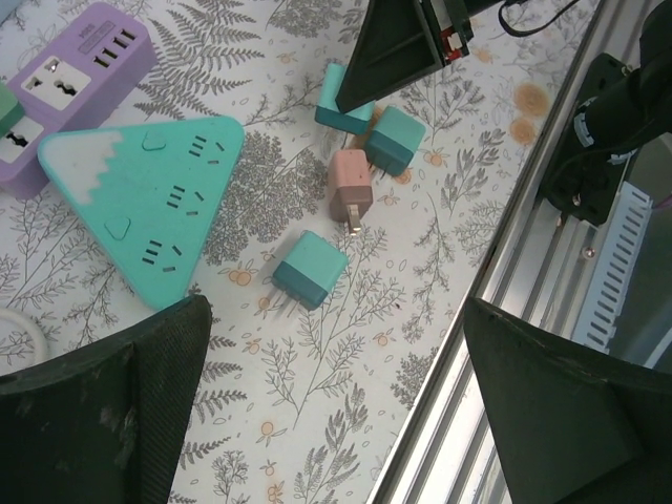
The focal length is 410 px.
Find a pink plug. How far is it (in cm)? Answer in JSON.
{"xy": [349, 179], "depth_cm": 30.7}
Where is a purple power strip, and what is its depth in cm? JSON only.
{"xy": [68, 89], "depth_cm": 29.6}
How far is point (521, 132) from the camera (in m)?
0.405
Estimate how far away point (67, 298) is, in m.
0.286
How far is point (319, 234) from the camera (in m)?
0.335
